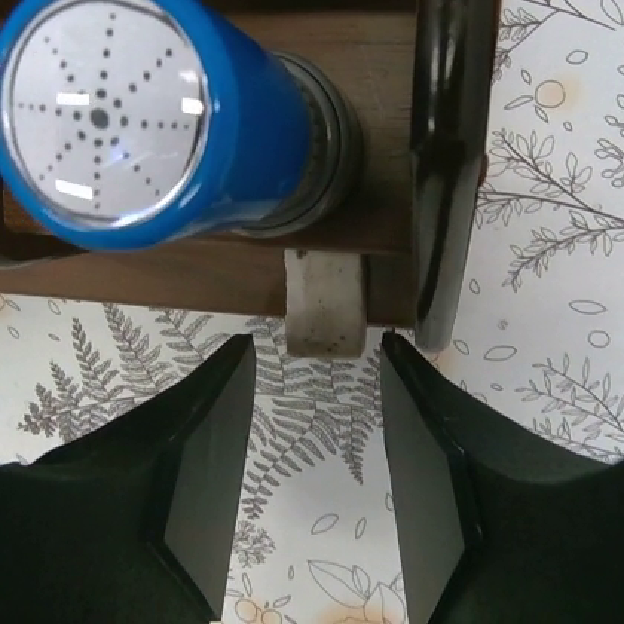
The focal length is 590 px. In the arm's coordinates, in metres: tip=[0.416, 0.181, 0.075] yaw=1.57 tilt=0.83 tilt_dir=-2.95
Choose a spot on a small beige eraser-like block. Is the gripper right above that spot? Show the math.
Small beige eraser-like block: at (326, 318)
Where the gripper would land: (316, 348)
Error right in the picture ~ 0.004 m
Error up in the picture ~ 0.009 m
Picture right, in the arm's axes = (cos(yaw), sin(yaw)) = (cos(1.57), sin(1.57)) = (0.001, 1.000)
Picture up, in the arm's axes = (-sin(yaw), cos(yaw)) = (-1.000, 0.001)
Move = error right * picture right + error up * picture up = 0.004 * (0.001, 1.000) + 0.009 * (-1.000, 0.001) = (-0.009, 0.004) m
Goal = tip + move = (0.416, 0.181) + (-0.009, 0.004) = (0.407, 0.185) m
Distance to move = sqrt((-0.009)**2 + 0.004**2) = 0.010 m
Lined up (within 0.02 m)? 0.010 < 0.02, so yes
